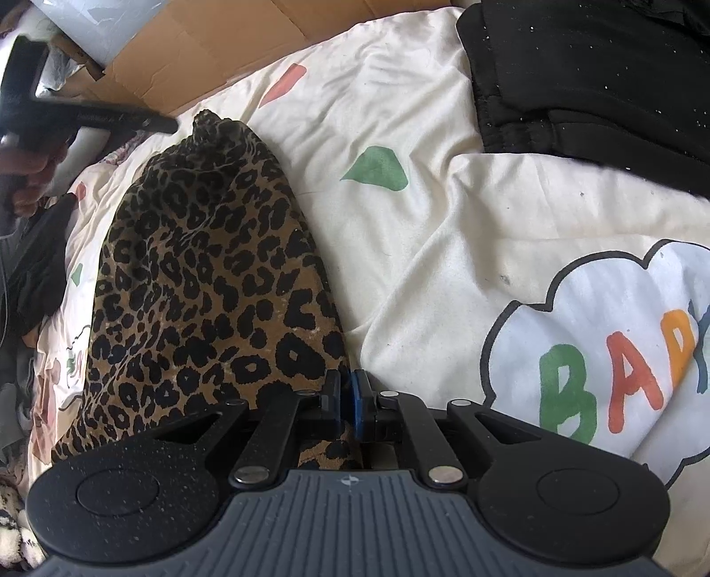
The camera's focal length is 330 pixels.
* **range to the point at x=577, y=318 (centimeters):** 12
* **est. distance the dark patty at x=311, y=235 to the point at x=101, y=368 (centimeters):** No dark patty visible.
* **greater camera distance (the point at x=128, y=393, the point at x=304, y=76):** point at x=304, y=76
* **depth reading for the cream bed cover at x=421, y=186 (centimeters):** 18
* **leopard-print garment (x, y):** x=209, y=284
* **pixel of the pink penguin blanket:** Not visible.
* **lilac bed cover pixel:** Lilac bed cover not found.
